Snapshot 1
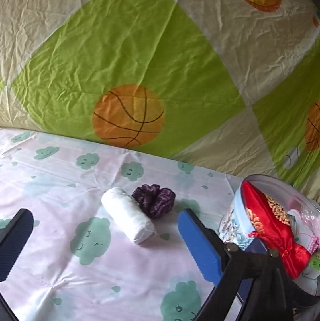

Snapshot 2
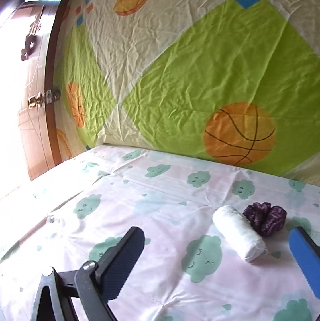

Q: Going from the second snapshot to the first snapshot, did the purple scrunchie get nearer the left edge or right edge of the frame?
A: left edge
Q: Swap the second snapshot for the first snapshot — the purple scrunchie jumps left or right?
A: left
